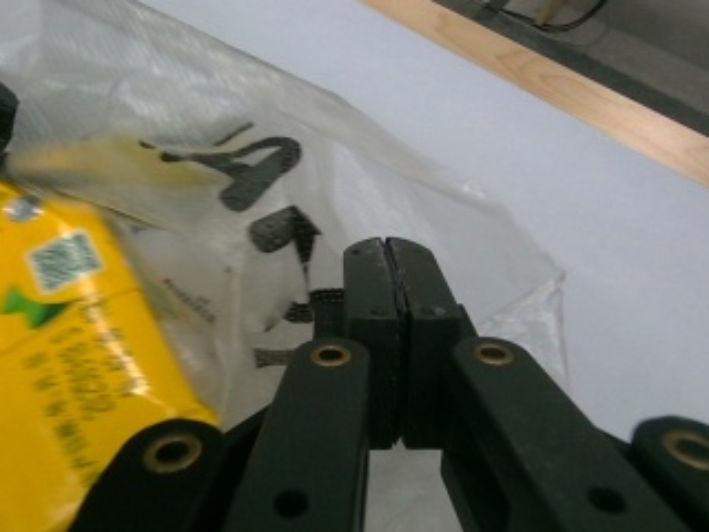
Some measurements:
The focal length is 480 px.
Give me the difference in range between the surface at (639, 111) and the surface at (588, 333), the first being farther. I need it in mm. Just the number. 94
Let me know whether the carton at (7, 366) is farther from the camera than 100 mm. No.
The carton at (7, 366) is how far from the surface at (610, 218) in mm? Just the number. 231
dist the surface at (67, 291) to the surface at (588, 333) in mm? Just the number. 183
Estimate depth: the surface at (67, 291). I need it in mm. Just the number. 77
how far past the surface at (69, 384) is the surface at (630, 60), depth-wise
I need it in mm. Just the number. 1231
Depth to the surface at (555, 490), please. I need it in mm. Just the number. 46
